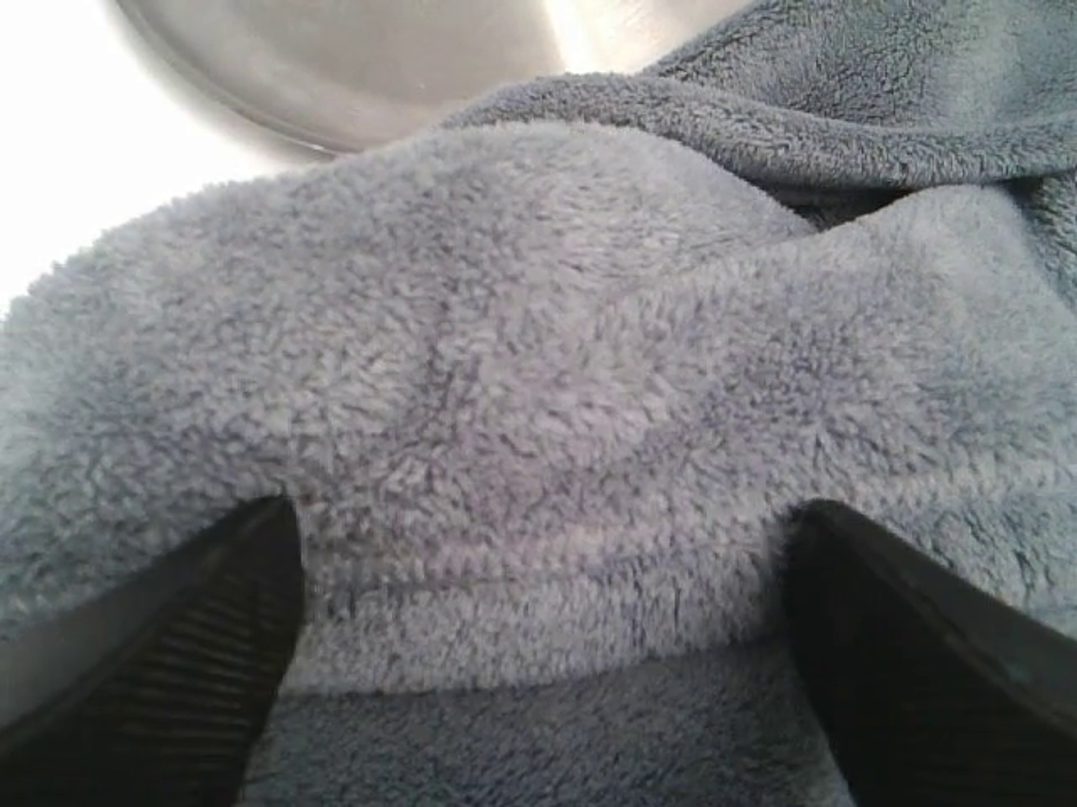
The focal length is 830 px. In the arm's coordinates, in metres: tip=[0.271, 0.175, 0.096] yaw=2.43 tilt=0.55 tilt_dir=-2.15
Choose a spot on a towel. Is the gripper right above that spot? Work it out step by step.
Towel: at (554, 337)
Going straight down, the gripper lands at: (548, 602)
Error right in the image ≈ 0.001 m
Error up in the image ≈ 0.036 m
Image right, in the arm's axes = (cos(yaw), sin(yaw)) = (cos(2.43), sin(2.43)) = (-0.757, 0.653)
Image up, in the arm's axes = (-sin(yaw), cos(yaw)) = (-0.653, -0.757)
Move = error right · image right + error up · image up = 0.001 · (-0.757, 0.653) + 0.036 · (-0.653, -0.757) = (-0.024, -0.027) m
New position = tip + move = (0.271, 0.175) + (-0.024, -0.027) = (0.247, 0.148) m
Length of the move = √((-0.024)² + (-0.027)²) = 0.036 m
Lined up (within 0.02 m)? 0.036 ≥ 0.02, so no
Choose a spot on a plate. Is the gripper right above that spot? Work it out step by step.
Plate: at (354, 59)
Going straight down, the gripper lands at: (548, 602)
Error right in the image ≈ -0.068 m
Error up in the image ≈ 0.154 m
Image right, in the arm's axes = (cos(yaw), sin(yaw)) = (cos(2.43), sin(2.43)) = (-0.757, 0.653)
Image up, in the arm's axes = (-sin(yaw), cos(yaw)) = (-0.653, -0.757)
Move = error right · image right + error up · image up = -0.068 · (-0.757, 0.653) + 0.154 · (-0.653, -0.757) = (-0.049, -0.161) m
New position = tip + move = (0.271, 0.175) + (-0.049, -0.161) = (0.222, 0.014) m
Length of the move = √((-0.049)² + (-0.161)²) = 0.168 m
Lined up (within 0.02 m)? 0.168 ≥ 0.02, so no
